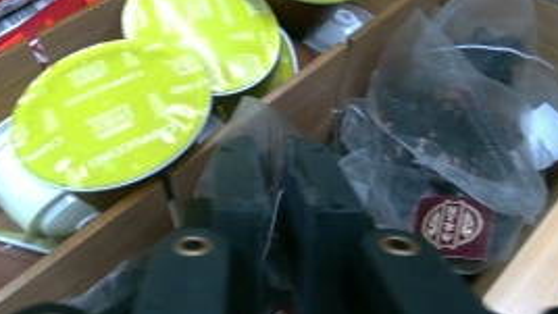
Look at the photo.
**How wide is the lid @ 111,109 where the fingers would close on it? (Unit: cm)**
5.1

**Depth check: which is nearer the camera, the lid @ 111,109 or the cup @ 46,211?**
lid

